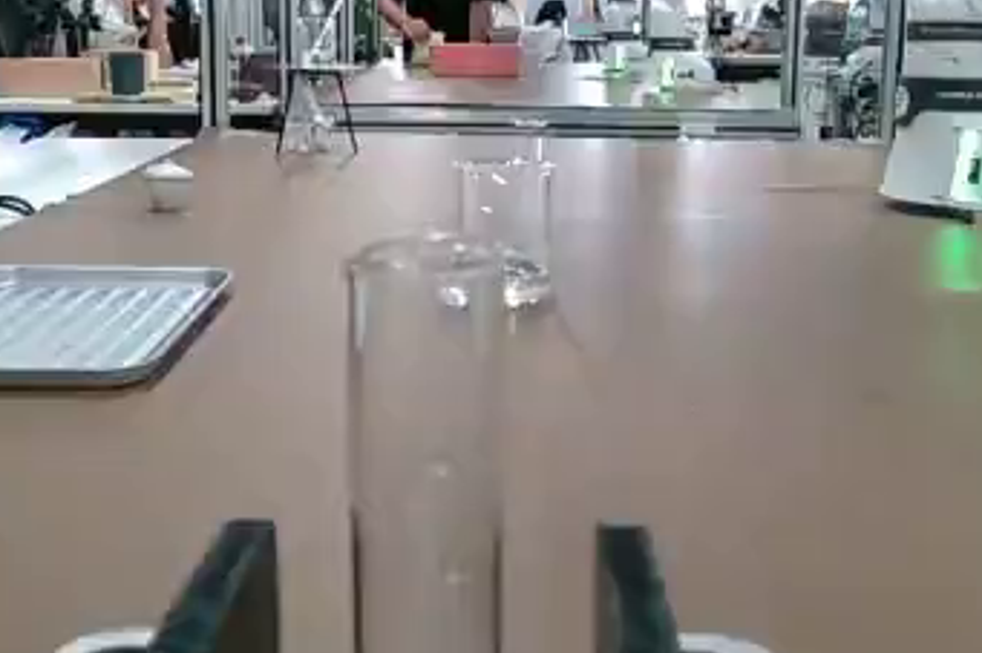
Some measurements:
**Is the test tube at 427,372 less than 0.07 metres from where the fingers end? Answer yes or no.**
Yes.

